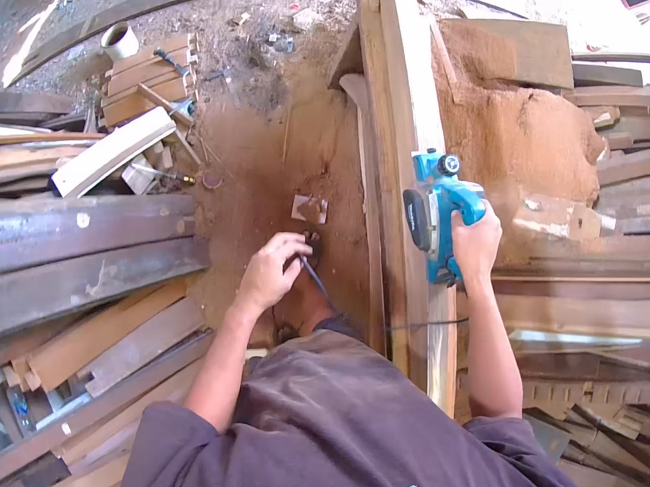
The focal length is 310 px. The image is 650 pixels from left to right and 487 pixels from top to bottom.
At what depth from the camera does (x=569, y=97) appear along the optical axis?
882 millimetres

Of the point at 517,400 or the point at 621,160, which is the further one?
the point at 621,160

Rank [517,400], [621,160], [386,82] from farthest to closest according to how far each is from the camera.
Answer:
[621,160] > [386,82] > [517,400]

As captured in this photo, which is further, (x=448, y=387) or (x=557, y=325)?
(x=557, y=325)

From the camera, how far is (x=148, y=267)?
93.7 cm

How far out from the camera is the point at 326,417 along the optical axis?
0.30 m

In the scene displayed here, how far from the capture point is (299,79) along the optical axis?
1.28m

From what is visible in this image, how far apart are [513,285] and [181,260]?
4.209 ft

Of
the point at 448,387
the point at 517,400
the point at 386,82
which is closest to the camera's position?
the point at 517,400

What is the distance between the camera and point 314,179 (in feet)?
4.44

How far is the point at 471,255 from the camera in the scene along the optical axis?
0.43 metres

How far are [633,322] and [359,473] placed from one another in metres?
1.11

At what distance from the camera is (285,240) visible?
54.5cm

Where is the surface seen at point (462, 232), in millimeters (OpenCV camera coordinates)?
(215, -18, 446)

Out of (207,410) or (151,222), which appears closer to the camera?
(207,410)

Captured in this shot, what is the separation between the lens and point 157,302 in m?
1.05

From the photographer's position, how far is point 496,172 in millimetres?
979

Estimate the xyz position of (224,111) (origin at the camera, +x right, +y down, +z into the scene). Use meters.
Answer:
(-0.479, -0.612, 1.278)

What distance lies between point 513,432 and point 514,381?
10.6cm

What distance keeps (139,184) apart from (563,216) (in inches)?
64.21

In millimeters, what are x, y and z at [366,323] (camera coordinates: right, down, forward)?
(182, 357, 1324)

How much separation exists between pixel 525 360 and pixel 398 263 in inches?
34.72

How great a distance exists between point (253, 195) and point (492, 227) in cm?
110.0
